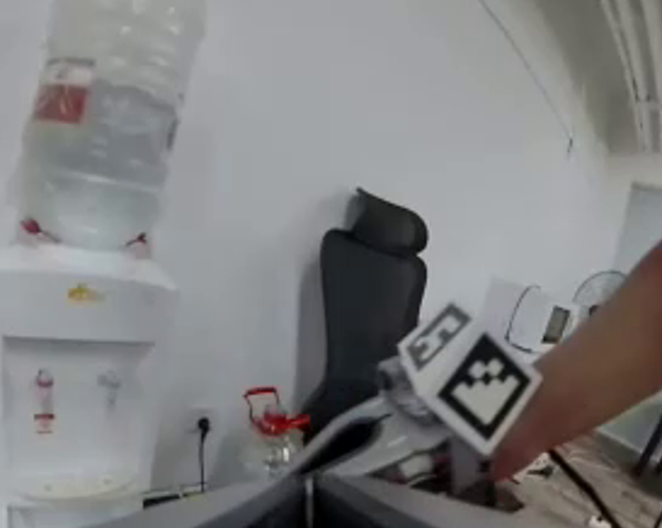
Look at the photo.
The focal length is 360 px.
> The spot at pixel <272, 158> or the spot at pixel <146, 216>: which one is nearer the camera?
The spot at pixel <146, 216> is nearer.
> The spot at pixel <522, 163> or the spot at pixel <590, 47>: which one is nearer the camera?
The spot at pixel <522, 163> is nearer.
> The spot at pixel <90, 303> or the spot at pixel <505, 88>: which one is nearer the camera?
The spot at pixel <90, 303> is nearer.
